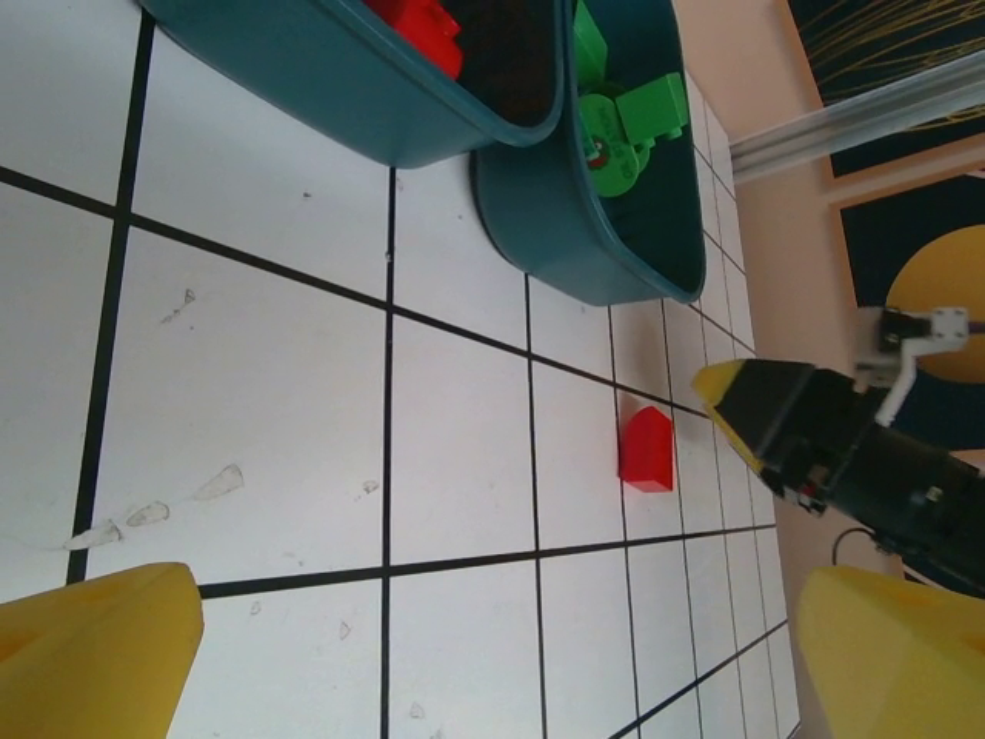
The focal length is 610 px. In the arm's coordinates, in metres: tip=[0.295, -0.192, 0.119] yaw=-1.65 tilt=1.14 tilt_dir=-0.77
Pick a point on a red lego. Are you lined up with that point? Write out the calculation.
Red lego: at (648, 439)
Where the gripper would land, going straight down: (150, 583)
Offset right in the image ≈ 0.284 m
Offset up in the image ≈ 0.082 m
Image right, in the arm's axes = (cos(yaw), sin(yaw)) = (cos(-1.65), sin(-1.65)) = (-0.079, -0.997)
Image up, in the arm's axes = (-sin(yaw), cos(yaw)) = (0.997, -0.079)
Move = offset right × image right + offset up × image up = 0.284 × (-0.079, -0.997) + 0.082 × (0.997, -0.079) = (0.059, -0.290) m
Target = tip + move = (0.295, -0.192) + (0.059, -0.290) = (0.354, -0.482) m
Length of the move = √(0.059² + (-0.290)²) = 0.296 m
Lined up (within 0.02 m)? 0.296 ≥ 0.02, so no
